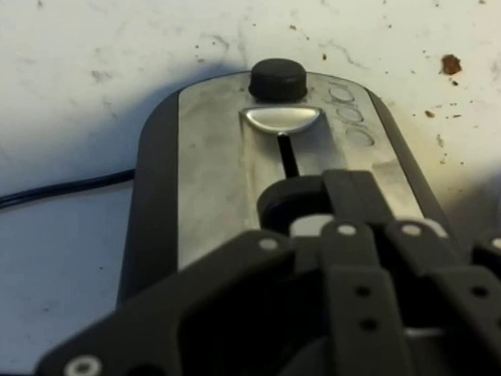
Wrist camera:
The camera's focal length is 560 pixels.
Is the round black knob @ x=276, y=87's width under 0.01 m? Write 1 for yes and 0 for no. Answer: 0
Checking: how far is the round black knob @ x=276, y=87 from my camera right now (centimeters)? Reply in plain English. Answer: The distance from the camera to the round black knob @ x=276, y=87 is 27.0 cm.
